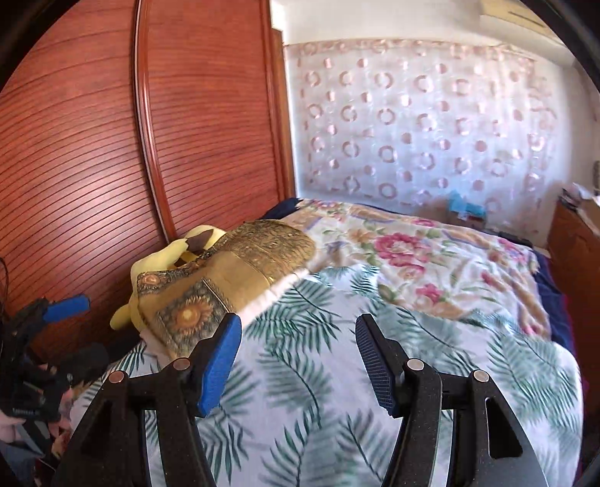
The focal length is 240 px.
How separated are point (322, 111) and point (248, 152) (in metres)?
1.11

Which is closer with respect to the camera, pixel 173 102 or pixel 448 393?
pixel 448 393

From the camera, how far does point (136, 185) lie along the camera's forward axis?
63.8 cm

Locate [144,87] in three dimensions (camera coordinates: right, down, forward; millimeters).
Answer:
(-503, -523, 531)

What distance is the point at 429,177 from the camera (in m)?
1.57

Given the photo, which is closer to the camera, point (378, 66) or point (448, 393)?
point (448, 393)

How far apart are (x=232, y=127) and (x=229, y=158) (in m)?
0.14

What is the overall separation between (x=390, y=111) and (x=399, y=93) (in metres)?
0.17

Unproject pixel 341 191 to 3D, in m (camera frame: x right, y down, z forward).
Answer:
(0.359, -0.453, 2.035)

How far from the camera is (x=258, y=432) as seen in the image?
0.554 feet

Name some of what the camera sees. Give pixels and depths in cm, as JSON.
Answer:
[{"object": "floral quilt", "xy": [434, 261], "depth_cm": 84.2}, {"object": "ribbed wooden headboard", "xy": [107, 149], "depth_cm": 51.7}]

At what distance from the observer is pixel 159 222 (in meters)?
0.74

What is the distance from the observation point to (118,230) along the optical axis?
612 millimetres

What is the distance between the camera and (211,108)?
798mm

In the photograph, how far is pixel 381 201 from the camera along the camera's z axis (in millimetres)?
1869

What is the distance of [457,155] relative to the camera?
4.528ft

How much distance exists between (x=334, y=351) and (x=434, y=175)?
1.74 metres

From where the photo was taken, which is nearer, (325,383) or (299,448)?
(299,448)
